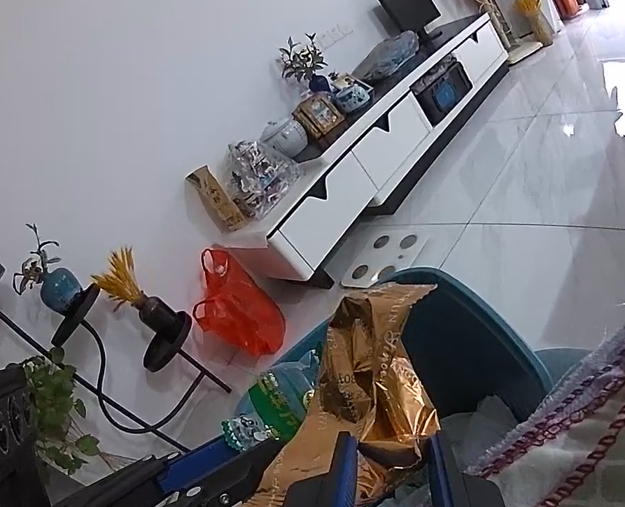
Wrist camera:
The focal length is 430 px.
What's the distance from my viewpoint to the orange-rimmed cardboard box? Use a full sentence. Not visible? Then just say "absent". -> absent
